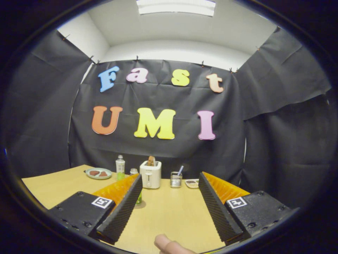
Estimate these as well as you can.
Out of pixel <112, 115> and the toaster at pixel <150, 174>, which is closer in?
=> The toaster at pixel <150, 174>.
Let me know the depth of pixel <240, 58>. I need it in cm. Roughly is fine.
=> 120 cm.
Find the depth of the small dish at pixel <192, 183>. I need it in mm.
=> 685 mm.
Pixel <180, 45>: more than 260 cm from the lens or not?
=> No.
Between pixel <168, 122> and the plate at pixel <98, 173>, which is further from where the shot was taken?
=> Pixel <168, 122>.
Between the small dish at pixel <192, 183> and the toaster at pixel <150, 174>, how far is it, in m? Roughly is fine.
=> 0.31 m.
